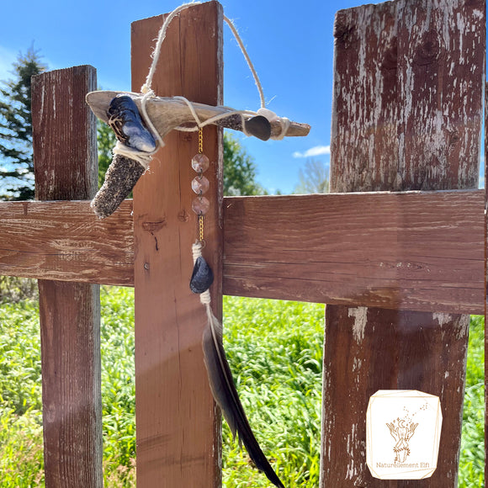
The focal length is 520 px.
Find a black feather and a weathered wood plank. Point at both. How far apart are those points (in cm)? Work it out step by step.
Black feather: at (231, 397), depth ≈ 47.1 cm
Weathered wood plank: at (169, 264), depth ≈ 50.6 cm
Offset in the image plane ≈ 13.5 cm
Depth offset = 50.6 − 47.1 = 3.5 cm
Total distance = √(offset in the image plane² + depth offset²) = √(13.5² + 3.5²) = 13.9 cm
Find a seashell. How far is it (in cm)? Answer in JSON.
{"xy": [129, 124], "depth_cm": 43.3}
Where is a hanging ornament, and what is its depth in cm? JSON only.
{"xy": [215, 335], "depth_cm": 47.5}
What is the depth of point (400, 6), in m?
0.469
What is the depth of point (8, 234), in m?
0.641
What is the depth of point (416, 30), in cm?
46.5
